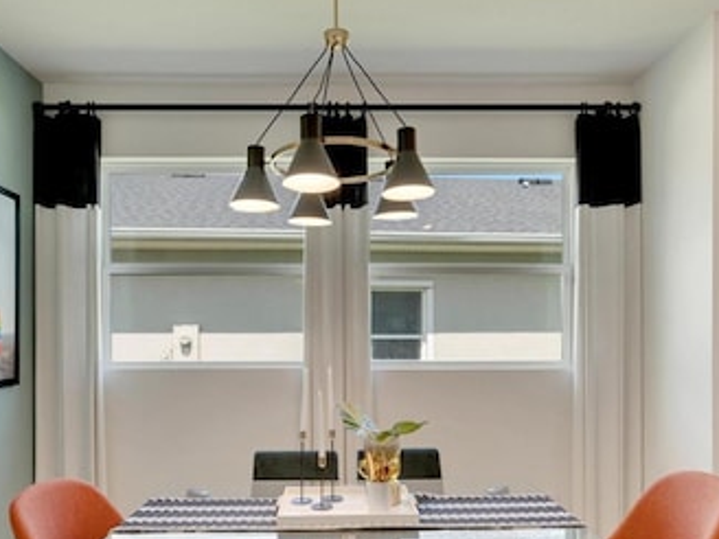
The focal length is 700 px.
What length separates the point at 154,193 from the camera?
3943mm

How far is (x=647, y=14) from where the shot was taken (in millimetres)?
3151

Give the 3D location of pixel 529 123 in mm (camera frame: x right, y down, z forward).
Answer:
(922, -780, 3901)

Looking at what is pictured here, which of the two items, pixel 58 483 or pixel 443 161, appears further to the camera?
pixel 443 161

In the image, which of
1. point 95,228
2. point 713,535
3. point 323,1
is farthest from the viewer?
point 95,228

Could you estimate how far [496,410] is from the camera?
12.5 ft

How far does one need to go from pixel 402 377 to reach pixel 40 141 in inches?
90.2

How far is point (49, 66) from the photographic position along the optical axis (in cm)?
367

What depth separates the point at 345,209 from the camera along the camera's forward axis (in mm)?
3795

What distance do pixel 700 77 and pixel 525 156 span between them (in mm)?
937

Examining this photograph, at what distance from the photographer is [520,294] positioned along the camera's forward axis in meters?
3.96

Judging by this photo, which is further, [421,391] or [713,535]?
[421,391]

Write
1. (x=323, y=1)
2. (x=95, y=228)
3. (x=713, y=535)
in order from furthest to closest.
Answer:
(x=95, y=228)
(x=323, y=1)
(x=713, y=535)

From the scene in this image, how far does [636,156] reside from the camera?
3.79 m

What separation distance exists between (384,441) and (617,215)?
7.11ft

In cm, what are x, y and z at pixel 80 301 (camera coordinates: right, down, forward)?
(-146, 17, 363)

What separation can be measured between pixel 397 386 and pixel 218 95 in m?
1.85

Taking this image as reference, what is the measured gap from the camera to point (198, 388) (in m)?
3.76

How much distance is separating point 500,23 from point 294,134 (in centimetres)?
122

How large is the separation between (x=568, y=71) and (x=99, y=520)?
3.11 meters

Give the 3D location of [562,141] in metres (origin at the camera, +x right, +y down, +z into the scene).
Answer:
(1.10, -0.68, 3.89)

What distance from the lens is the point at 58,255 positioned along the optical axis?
12.0ft
